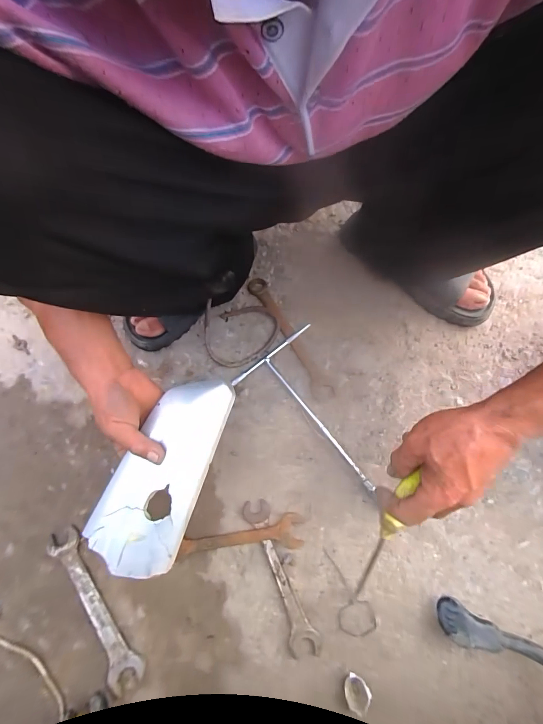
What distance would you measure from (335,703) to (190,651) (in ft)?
0.61

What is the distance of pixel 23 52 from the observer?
150 millimetres

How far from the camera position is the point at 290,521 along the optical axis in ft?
1.49

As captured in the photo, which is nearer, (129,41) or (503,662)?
(129,41)

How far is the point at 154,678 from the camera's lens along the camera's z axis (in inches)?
15.67

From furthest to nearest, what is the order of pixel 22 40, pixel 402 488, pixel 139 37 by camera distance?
1. pixel 402 488
2. pixel 139 37
3. pixel 22 40

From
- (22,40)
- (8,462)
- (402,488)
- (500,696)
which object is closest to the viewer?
(22,40)

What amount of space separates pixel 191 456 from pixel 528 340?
1.842 feet

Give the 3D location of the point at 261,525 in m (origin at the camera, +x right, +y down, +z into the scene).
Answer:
(-0.014, 0.231, 0.452)

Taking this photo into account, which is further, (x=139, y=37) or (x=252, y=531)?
(x=252, y=531)

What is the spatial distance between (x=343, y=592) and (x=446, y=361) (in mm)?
375

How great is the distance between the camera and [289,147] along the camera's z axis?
0.25 metres

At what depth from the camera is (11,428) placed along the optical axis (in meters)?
0.51

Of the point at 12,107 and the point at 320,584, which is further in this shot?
the point at 320,584

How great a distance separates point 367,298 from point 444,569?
41.6cm

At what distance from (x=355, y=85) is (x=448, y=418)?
0.850ft

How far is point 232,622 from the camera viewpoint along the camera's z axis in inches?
16.51

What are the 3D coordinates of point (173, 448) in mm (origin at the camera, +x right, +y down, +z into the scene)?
(-115, 102, 375)

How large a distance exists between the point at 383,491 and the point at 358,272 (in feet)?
1.30

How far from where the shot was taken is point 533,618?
407mm

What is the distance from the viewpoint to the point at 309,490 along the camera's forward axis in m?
0.47

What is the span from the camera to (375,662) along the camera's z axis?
1.307ft

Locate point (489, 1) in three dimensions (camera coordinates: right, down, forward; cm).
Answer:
(11.7, -19.3, 17.1)
